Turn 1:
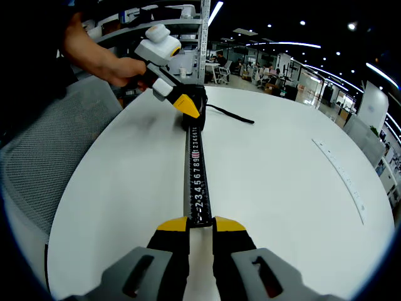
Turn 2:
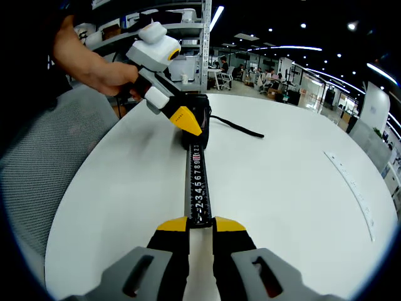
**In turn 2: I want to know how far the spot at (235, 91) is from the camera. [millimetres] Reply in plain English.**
Around 3897 mm.

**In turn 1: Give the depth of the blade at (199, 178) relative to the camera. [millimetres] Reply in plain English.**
The depth is 160 mm.

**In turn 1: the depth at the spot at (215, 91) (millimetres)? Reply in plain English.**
Its depth is about 523 mm.

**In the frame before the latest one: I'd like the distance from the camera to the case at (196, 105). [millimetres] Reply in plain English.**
230 mm.

